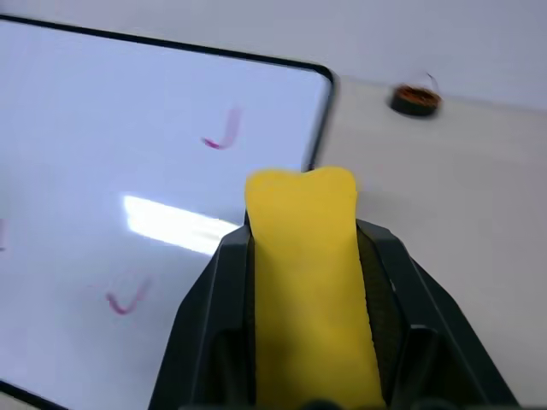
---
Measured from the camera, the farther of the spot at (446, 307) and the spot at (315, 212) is the spot at (315, 212).
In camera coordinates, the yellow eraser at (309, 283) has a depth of 8.4 centimeters.
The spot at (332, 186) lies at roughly 10.2 centimeters from the camera.
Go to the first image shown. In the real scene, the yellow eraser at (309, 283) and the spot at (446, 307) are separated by 3.1 centimeters, point to point.
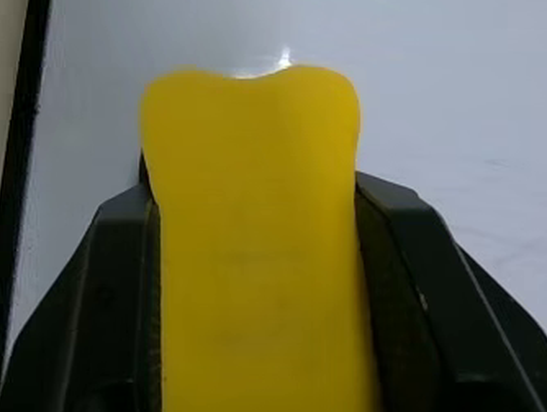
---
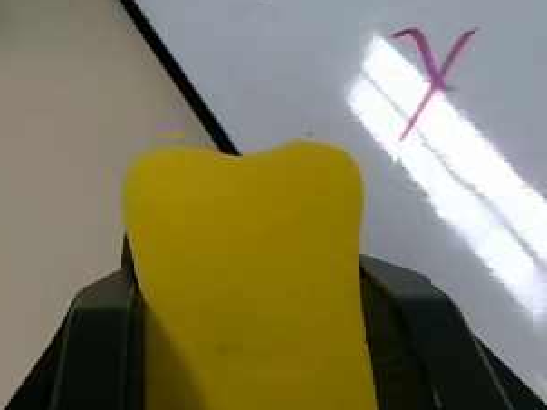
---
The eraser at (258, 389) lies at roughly 8.0 centimeters from the camera.
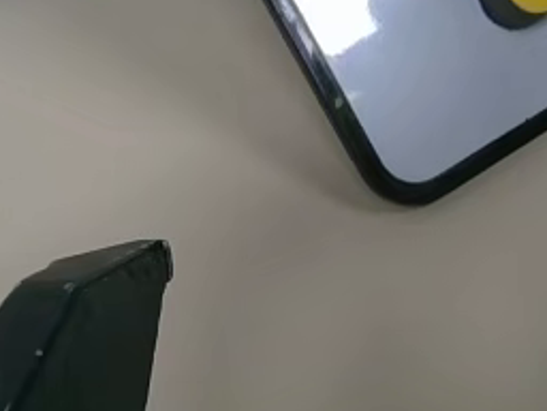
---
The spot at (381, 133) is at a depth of 17.1 centimeters.
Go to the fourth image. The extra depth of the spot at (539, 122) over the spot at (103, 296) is 9.6 centimeters.
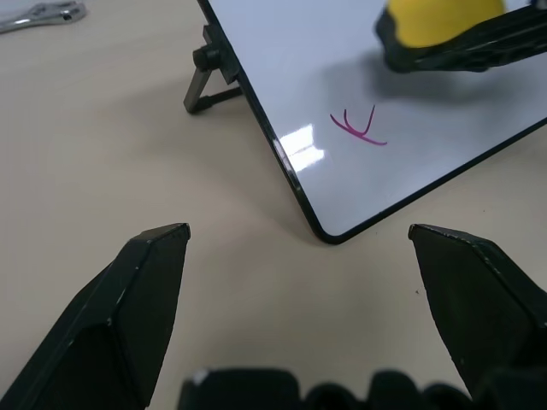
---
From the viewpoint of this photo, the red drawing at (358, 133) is 19.1 centimeters away.
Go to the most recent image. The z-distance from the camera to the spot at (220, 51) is 17.2 centimeters.
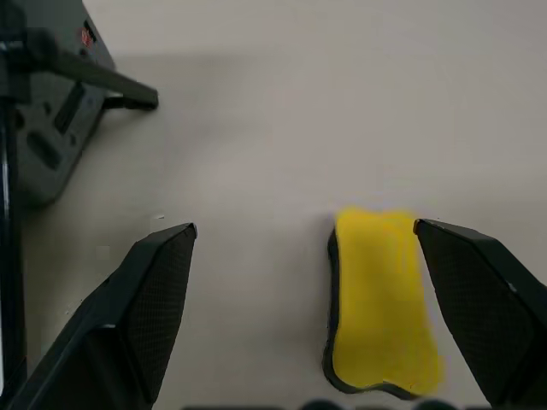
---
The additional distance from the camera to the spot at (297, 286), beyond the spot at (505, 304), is 6.7 centimeters.
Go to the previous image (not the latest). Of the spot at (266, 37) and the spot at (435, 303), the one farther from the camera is the spot at (266, 37).
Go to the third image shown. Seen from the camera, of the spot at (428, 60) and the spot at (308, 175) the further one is the spot at (428, 60).
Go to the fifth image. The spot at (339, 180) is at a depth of 18.4 centimeters.
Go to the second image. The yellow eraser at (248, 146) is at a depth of 9.3 centimeters.
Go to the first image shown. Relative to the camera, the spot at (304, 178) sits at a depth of 10.3 centimeters.
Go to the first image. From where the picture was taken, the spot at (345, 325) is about 7.9 centimeters away.
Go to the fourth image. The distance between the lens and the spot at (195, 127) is 19.4 centimeters.
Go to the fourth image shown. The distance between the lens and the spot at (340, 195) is 18.1 centimeters.
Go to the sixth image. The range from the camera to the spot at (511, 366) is 6.4 centimeters.
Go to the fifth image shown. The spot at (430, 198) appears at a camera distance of 20.2 centimeters.
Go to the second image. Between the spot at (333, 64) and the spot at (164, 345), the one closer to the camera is the spot at (164, 345).
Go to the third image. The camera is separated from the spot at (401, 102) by 19.5 centimeters.
